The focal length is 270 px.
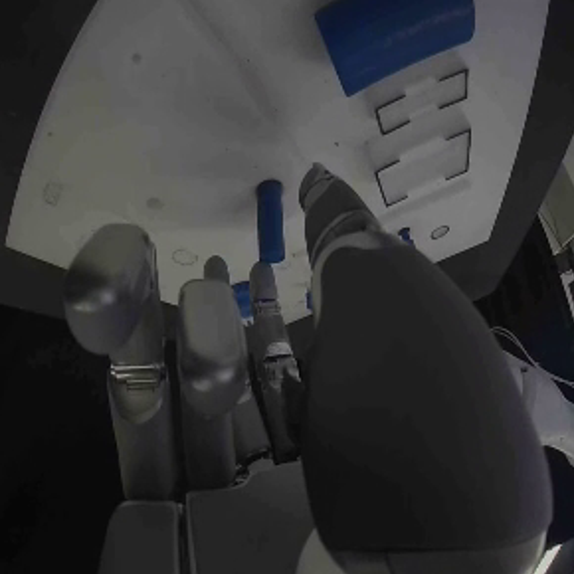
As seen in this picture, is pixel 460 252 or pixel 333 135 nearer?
pixel 333 135

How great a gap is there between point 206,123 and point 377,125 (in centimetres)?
10.3

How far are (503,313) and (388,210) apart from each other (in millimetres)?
1251

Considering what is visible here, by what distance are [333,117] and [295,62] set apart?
3.9 centimetres

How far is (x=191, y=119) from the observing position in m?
0.122

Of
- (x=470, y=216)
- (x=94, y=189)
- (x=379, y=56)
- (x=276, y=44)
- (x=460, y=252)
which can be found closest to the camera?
(x=379, y=56)

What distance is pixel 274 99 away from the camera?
5.13 inches

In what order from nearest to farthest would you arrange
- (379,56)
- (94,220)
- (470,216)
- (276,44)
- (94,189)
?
(379,56) < (276,44) < (94,189) < (94,220) < (470,216)

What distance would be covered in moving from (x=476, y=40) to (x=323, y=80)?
0.089 meters

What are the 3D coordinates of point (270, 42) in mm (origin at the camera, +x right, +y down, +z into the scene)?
(-10, -91, 105)

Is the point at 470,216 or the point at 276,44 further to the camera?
the point at 470,216

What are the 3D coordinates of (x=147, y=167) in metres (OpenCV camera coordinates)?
(-0.079, -0.054, 0.135)

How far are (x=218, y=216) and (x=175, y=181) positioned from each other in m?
0.041

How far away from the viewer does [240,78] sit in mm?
115

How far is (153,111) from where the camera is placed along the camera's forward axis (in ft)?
0.371

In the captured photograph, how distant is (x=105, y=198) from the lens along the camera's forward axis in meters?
0.143

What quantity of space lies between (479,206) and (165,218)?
0.297 m

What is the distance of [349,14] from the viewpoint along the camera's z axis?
79 millimetres

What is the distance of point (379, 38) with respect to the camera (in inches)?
3.15

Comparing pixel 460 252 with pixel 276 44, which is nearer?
pixel 276 44

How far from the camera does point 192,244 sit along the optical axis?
205 mm

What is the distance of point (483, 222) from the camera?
26.4 cm

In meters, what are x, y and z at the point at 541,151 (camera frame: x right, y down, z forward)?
(0.240, -0.111, 0.170)
